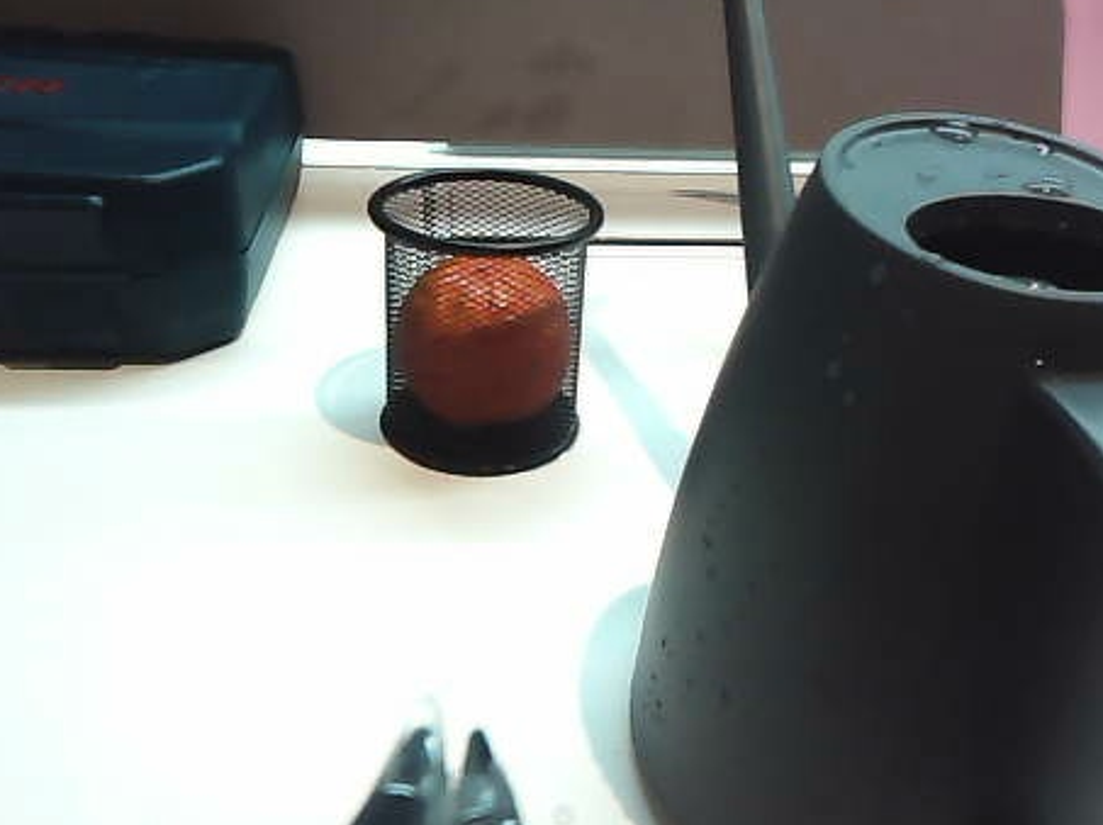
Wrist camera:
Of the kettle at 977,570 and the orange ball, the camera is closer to the kettle.
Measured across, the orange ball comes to 6.7 cm.
